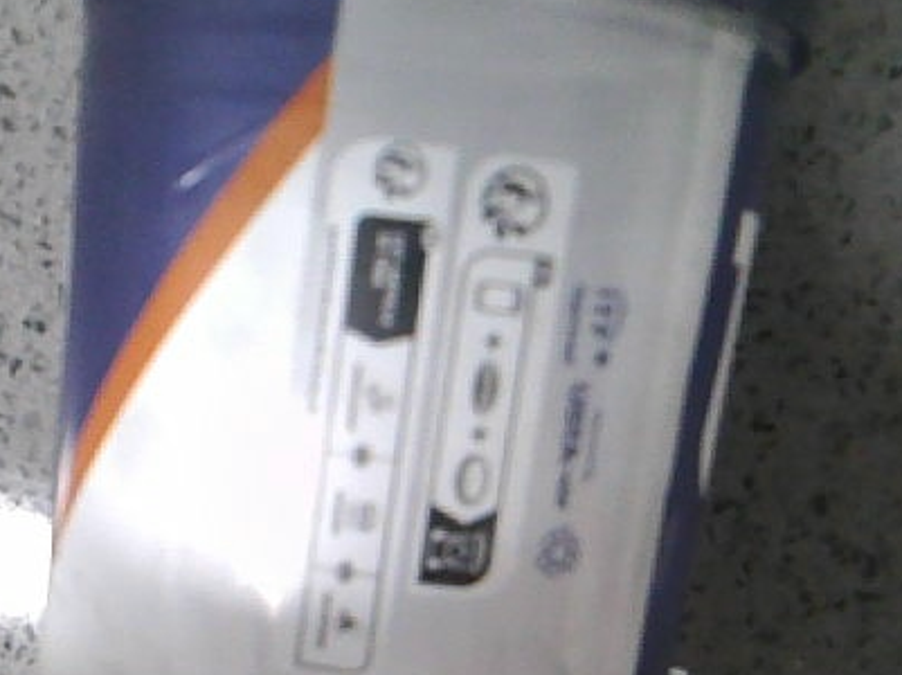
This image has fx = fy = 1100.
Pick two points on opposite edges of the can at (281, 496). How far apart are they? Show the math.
Actual size ≈ 5.9 cm
Edges: (59, 481), (691, 526)
Apparent size = sqrt((691 - 59)^2 + (526 - 481)^2) = 634 px
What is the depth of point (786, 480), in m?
0.158
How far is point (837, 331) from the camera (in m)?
0.154
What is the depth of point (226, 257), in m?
0.088
